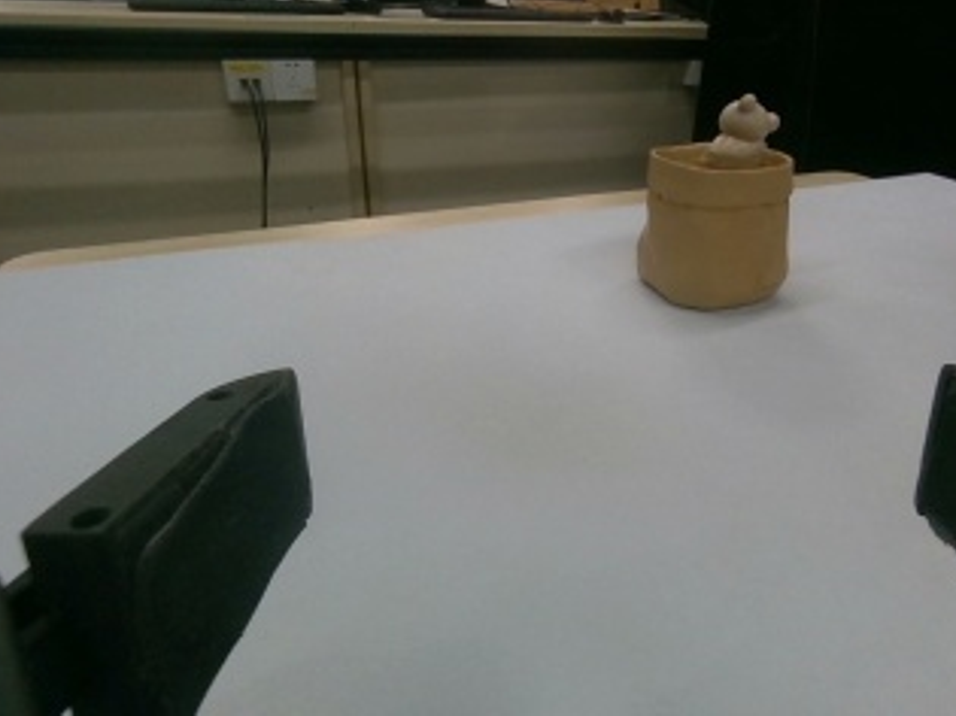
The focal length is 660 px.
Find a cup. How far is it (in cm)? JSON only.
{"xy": [717, 222], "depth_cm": 33.3}
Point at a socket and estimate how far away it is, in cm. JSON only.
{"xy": [268, 80], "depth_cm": 131.4}
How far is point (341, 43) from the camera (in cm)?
134.1
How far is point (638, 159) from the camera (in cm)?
181.1
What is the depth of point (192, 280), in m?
0.368
